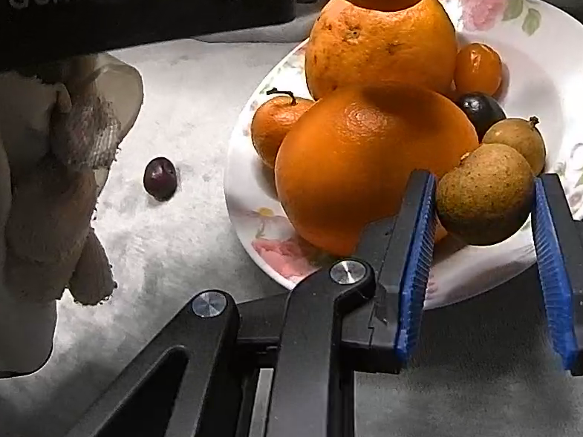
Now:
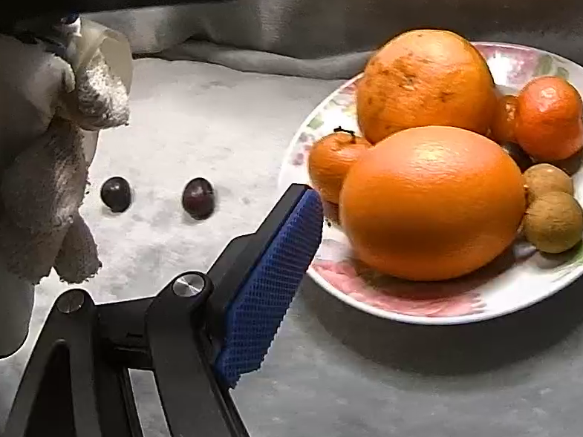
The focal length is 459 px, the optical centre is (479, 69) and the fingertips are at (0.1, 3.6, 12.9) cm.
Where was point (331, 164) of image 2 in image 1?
[270, 130]
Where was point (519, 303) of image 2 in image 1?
[482, 285]
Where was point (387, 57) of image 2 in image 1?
[332, 10]
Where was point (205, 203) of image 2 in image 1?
[166, 183]
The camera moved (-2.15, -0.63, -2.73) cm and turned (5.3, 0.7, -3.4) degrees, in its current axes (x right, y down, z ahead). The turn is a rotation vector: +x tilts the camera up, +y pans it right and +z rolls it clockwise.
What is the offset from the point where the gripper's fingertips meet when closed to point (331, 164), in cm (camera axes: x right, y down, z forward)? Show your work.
Same point in image 1: (270, 130)
Lens distortion: too large to triangulate
Depth by eye: about 20.0 cm
Right of the camera: about -6.8 cm
Down from the camera: about 4.3 cm
Offset = (right, down, depth) - fingertips = (-6.8, 4.3, 20.0) - (0.1, 3.6, 12.9) = (-6.9, 0.7, 7.1) cm
Between the fingers? no
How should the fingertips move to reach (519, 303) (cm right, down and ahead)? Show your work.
Same point in image 1: (482, 285)
Lens distortion: too large to triangulate
Depth by eye: about 14.8 cm
Right of the camera: about 1.4 cm
Down from the camera: about 8.4 cm
Offset = (right, down, depth) - fingertips = (1.4, 8.4, 14.8) - (0.1, 3.6, 12.9) = (1.3, 4.8, 1.9) cm
Between the fingers? no
